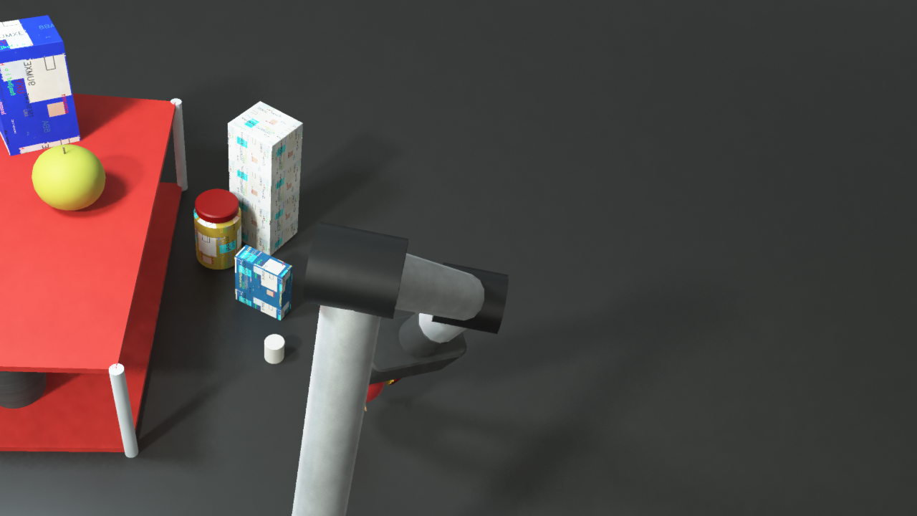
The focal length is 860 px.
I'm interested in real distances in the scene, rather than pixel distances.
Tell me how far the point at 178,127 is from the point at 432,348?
0.64 metres

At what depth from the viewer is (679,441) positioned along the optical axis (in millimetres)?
1205

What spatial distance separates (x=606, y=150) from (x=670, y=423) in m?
0.62

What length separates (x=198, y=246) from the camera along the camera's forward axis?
125.5 cm

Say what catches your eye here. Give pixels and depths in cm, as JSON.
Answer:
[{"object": "jar", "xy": [217, 228], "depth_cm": 121.3}]

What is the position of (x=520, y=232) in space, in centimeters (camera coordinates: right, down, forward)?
(10.5, -4.3, 145.0)

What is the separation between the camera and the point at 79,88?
151.5 cm

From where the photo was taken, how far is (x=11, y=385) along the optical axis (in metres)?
1.01

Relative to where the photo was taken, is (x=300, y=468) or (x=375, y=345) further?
(x=300, y=468)

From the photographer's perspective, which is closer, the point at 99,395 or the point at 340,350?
the point at 340,350

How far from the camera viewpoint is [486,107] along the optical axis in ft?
5.53

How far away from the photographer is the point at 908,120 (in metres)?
1.93

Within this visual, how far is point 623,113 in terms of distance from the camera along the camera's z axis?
68.98 inches

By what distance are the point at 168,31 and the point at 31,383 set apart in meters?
0.88

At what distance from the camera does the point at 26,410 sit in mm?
1058

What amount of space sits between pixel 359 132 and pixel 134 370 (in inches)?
24.76

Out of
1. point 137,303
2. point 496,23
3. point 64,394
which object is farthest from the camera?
point 496,23

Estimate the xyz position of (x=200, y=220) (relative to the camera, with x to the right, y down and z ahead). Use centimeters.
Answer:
(-36.4, -5.3, 121.3)
